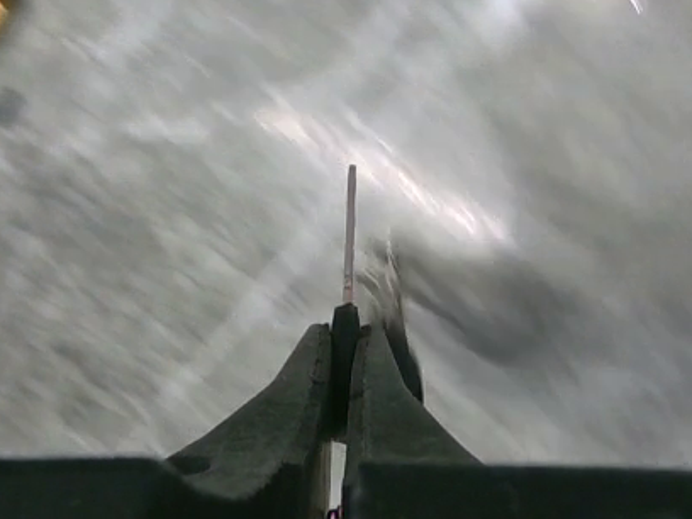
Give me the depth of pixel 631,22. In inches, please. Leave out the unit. 6.0
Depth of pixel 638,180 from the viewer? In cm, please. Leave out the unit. 16.2
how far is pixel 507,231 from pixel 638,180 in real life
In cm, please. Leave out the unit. 3.7
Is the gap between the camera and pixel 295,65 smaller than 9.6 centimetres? No.
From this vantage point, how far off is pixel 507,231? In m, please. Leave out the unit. 0.184
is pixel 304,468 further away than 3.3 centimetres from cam Yes.
